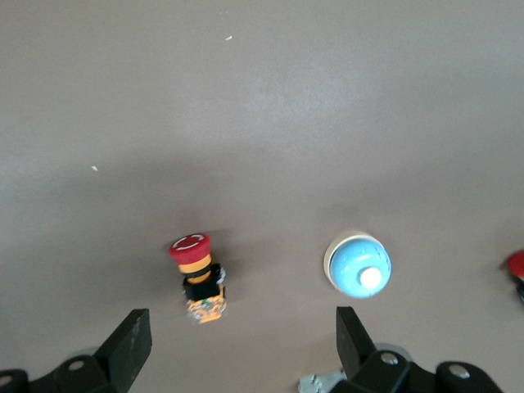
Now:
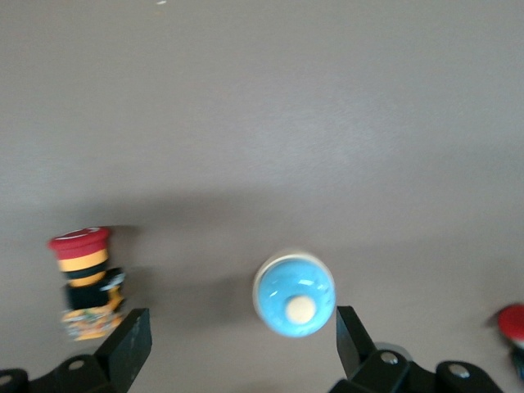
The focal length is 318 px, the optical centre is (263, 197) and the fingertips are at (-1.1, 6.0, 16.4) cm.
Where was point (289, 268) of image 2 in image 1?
[353, 248]
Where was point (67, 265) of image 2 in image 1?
[187, 268]
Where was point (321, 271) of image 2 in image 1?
[376, 244]
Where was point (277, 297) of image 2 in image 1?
[350, 271]
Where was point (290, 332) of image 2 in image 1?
[365, 294]
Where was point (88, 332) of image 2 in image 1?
[208, 316]
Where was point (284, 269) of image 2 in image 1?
[350, 249]
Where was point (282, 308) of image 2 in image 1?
[356, 278]
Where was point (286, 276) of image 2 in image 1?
[353, 254]
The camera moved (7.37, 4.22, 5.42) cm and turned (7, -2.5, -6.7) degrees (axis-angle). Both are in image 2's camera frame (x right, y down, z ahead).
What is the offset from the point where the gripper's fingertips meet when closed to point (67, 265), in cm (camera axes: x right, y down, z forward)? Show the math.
Match in image 1: (187, 268)
Lens distortion: small
Without the rotation = (187, 268) rotated by (-7, 2.5, 6.7) degrees = (189, 300)
Disparity in x = 189 - 67 = 122 px
Pixels from centre = 189 - 263 = -74 px
Depth = (focal length * move right - pixels from centre * move ahead) / disparity = (318 * 7.37 - (-74) * 5.42) / 122 = (2343.66 - (-401.08)) / 122 = 2744.74 / 122 = 22.5 cm
Right of the camera: about -14.1 cm
Down from the camera: about 4.9 cm
From the fingertips = (right, down, depth) - fingertips = (-14.1, 4.9, 22.5) - (-1.1, 6.0, 16.4) = (-13.0, -1.1, 6.1) cm
Between the fingers? no
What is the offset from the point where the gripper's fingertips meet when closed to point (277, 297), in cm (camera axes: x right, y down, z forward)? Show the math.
Match in image 1: (350, 271)
Lens distortion: small
Without the rotation = (350, 271) rotated by (-7, 2.5, 6.7) degrees = (357, 326)
Disparity in x = 357 - 277 = 80 px
Pixels from centre = 357 - 263 = 94 px
Depth = (focal length * move right - pixels from centre * move ahead) / disparity = (318 * 7.37 - 94 * 5.42) / 80 = (2343.66 - 509.48) / 80 = 1834.18 / 80 = 22.9 cm
Right of the camera = (x - centre x) * depth / focal length = (277 - 263) * 22.9 / 318 = 1.0 cm
Down from the camera = (y - centre y) * depth / focal length = (297 - 197) * 22.9 / 318 = 7.2 cm
From the fingertips = (right, down, depth) - fingertips = (1.0, 7.2, 22.9) - (-1.1, 6.0, 16.4) = (2.1, 1.2, 6.5) cm
Between the fingers? no
